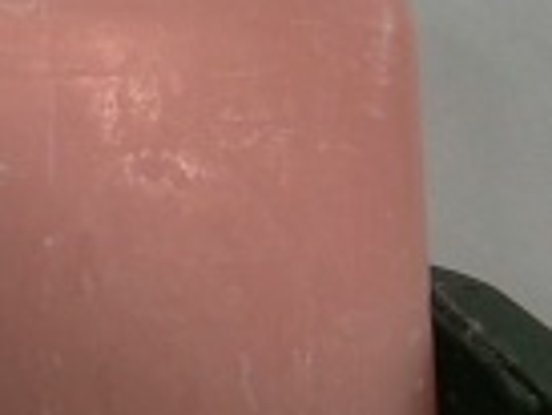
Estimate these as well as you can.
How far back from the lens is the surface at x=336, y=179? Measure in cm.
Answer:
Roughly 7.4 cm from the viewpoint.
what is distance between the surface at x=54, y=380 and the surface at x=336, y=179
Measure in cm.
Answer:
The distance is about 2.8 cm.
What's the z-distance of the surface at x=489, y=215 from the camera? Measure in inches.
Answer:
About 4.6 in.
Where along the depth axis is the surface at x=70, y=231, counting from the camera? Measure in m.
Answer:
0.069 m, roughly.
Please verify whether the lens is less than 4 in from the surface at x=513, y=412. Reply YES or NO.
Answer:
YES
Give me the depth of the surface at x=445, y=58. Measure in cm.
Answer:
It's 11.9 cm away.
